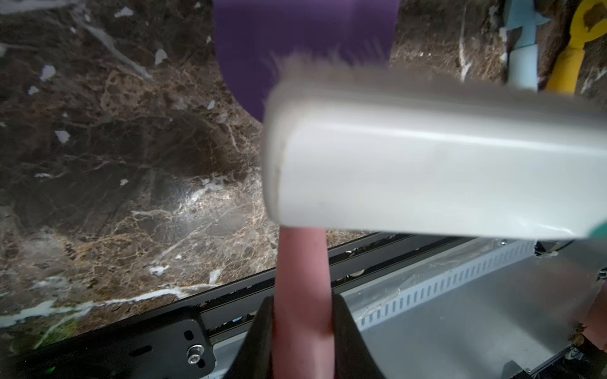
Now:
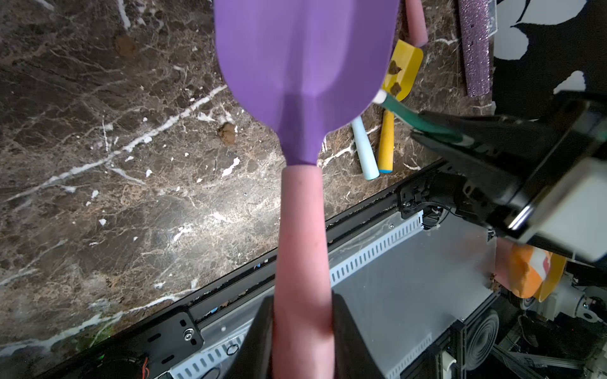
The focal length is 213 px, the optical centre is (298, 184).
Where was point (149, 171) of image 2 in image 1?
[161, 54]
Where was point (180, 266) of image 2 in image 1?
[197, 246]
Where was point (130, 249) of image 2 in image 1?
[113, 200]
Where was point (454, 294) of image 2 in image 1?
[531, 342]
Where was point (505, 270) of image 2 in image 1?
[602, 323]
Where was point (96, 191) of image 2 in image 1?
[50, 68]
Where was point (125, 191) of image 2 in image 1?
[112, 83]
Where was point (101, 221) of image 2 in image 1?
[60, 134]
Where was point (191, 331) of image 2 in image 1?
[199, 348]
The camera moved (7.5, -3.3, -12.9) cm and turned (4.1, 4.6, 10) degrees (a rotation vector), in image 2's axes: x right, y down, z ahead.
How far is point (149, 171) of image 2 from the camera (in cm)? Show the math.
Match in image 1: (161, 54)
Lens distortion: small, but non-square pixels can throw off triangulation
Estimated depth ~ 24.9 cm
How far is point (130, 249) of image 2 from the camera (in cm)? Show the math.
Match in image 1: (113, 200)
Lens distortion: small
Without the rotation = (113, 200) rotated by (-4.1, -4.6, -10) degrees = (85, 254)
Shift in x = 85 - 130 = -45 px
Pixels from centre = 85 - 298 = -213 px
Depth = (focal length * move right - pixels from centre * move ahead) / shift = (213 * 7.5 - (-213) * (-12.9)) / (-45) = (1597.5 - 2747.7) / (-45) = -1150.2 / (-45) = 25.6 cm
